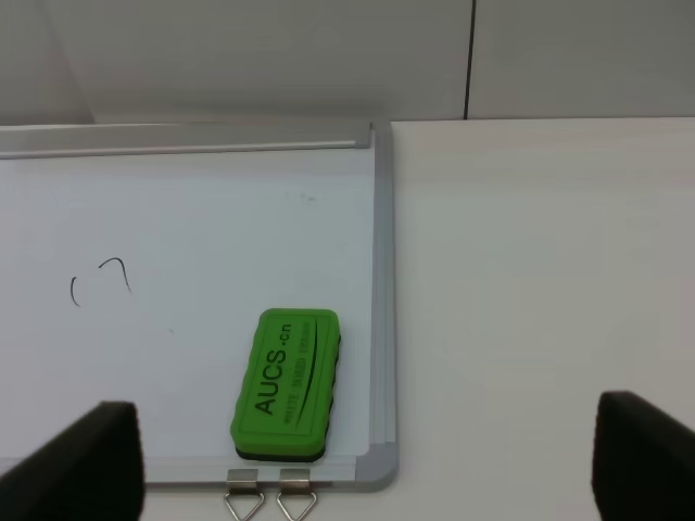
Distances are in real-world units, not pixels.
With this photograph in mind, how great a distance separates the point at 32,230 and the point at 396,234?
31.4 centimetres

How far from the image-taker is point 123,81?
2.217 feet

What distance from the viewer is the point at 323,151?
636 mm

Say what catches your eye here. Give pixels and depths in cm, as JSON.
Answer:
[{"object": "eraser", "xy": [288, 382], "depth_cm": 42.4}]

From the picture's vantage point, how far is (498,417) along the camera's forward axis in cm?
42.9

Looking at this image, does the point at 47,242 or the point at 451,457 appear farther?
the point at 47,242

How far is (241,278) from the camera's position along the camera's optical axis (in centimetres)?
52.5

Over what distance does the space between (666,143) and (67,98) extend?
593 millimetres

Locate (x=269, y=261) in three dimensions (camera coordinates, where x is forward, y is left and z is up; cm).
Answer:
(53.6, 6.5, 0.1)

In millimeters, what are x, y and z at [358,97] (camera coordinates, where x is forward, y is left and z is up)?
(676, -9, 168)

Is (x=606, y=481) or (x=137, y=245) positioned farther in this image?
(x=137, y=245)

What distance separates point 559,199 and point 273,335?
0.282 meters

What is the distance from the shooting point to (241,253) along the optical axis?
1.784 ft

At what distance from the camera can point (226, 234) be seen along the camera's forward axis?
0.560 metres

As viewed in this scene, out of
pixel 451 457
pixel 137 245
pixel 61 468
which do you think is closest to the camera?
pixel 61 468

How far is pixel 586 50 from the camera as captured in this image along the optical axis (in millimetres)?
628

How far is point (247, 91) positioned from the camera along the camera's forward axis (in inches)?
26.66

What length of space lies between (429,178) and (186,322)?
0.253m
